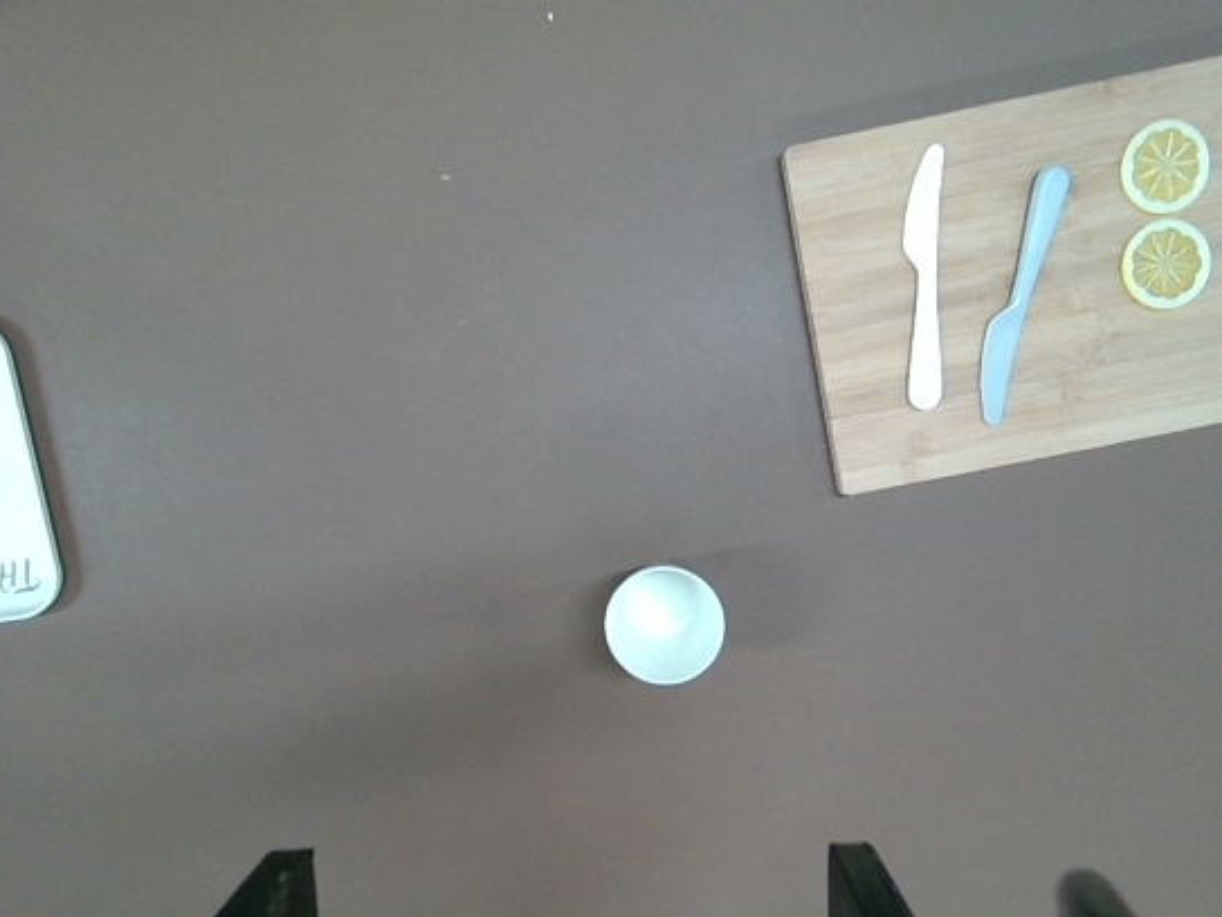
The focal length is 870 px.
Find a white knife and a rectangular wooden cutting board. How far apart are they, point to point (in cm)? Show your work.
White knife: pixel (922, 214), depth ≈ 58.3 cm
Rectangular wooden cutting board: pixel (1110, 369), depth ≈ 59.7 cm
Difference in the image plane ≈ 16.9 cm
Depth difference = 59.7 - 58.3 = 1.4 cm
Distance = sqrt(difference in the image plane^2 + depth difference^2) = sqrt(16.9^2 + 1.4^2) = 17.0 cm
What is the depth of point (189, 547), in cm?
63.5
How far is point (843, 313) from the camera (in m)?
0.59
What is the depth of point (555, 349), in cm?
61.3
